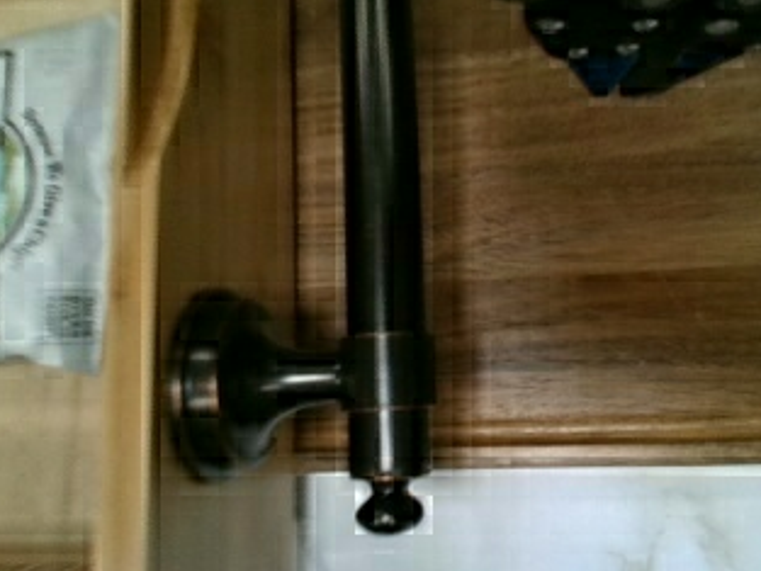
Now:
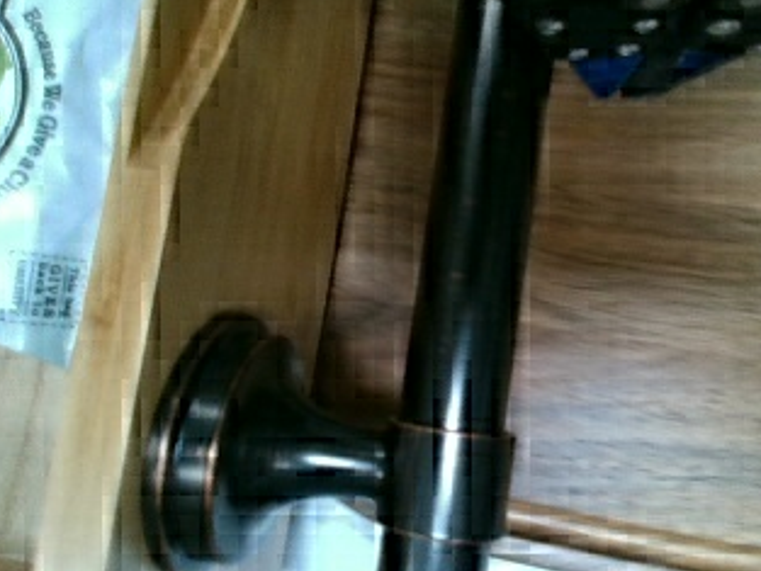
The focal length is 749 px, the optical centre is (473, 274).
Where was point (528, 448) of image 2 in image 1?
hidden
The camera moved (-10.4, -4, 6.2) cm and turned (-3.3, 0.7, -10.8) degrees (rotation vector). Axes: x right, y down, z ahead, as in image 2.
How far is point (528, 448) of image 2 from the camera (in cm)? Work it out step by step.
In image 1: hidden, so can't triangulate
Depth by eye ≈ 20.6 cm
